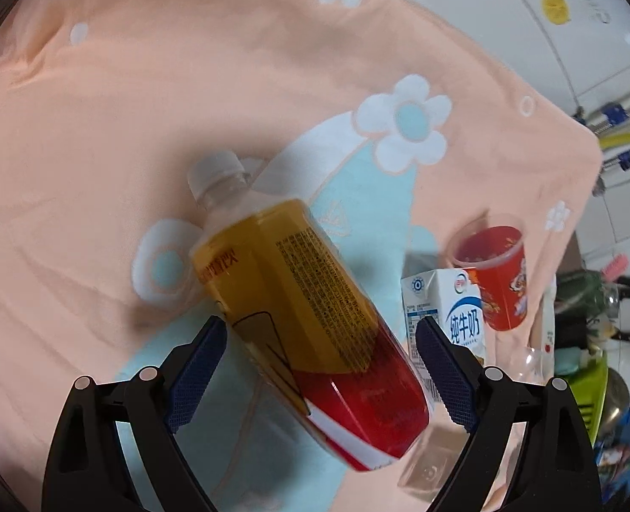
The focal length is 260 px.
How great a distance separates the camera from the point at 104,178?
0.119 m

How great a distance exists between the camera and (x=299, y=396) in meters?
0.096

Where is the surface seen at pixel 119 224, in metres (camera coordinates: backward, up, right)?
(-0.121, 0.017, -0.114)

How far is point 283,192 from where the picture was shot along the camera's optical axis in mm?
178

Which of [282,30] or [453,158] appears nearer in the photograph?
[282,30]

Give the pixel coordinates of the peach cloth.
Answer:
(107,122)

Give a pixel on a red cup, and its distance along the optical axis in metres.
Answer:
(498, 279), 0.200 metres

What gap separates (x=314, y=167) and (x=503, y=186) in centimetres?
22.4

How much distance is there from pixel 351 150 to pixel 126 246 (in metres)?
0.185

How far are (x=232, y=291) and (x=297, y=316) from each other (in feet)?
0.089

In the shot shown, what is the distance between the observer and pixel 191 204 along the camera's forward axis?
14.6cm

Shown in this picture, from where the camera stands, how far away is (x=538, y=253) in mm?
257

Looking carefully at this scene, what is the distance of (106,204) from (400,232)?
0.736 ft

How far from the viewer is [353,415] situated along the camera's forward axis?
9.4 centimetres

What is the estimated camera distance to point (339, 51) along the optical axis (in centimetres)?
15.5

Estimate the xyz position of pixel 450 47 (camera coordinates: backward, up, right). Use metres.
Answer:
(-0.150, 0.180, 0.117)

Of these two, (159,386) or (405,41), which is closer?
(159,386)

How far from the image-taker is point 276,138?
183 mm

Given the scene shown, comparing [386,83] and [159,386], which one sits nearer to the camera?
[159,386]

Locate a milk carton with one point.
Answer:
[460,314]

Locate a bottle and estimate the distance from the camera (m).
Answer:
[302,314], 0.096 m
